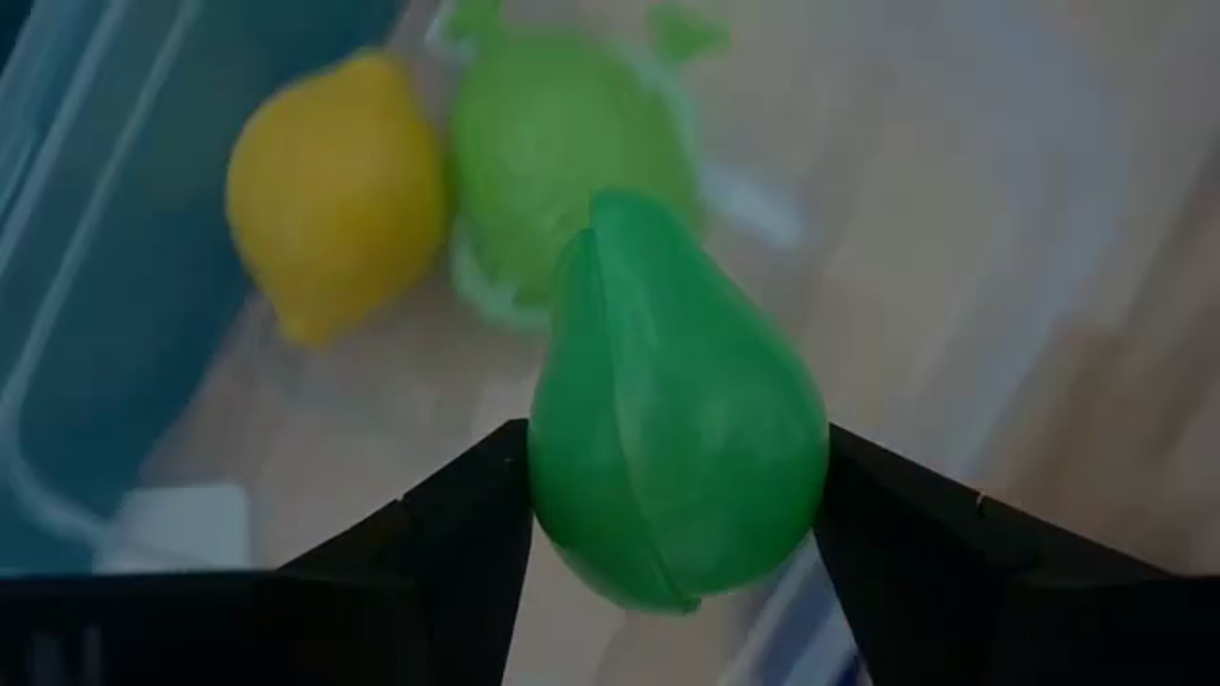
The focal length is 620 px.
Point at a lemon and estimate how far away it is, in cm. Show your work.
Location: (336, 187)
Edge pixels: (286, 88), (391, 298)
Size in the image = √((391 - 286)² + (298 - 88)²) = 235 px
Physical size ≈ 4.4 cm
Depth = focal length · physical size / size in the image = 620 · 4.4 / 235 = 11.6 cm
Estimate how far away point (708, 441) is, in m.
0.08
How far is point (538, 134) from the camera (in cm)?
11.8
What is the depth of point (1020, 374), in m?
0.21
